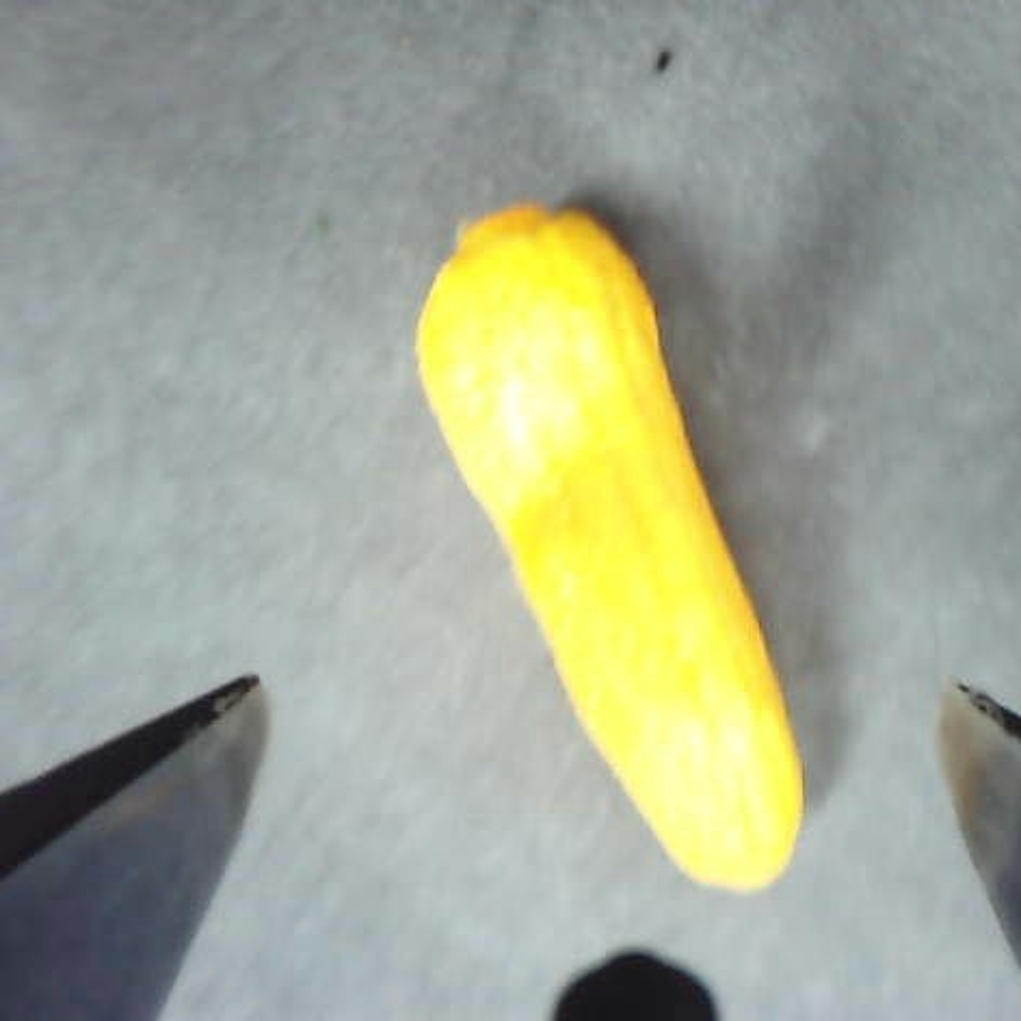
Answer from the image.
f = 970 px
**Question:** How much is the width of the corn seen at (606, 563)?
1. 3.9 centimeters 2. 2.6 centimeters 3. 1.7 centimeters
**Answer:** 1.

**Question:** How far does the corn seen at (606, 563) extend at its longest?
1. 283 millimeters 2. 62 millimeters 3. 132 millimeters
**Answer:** 3.

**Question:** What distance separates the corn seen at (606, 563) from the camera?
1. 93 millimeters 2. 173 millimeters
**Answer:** 2.

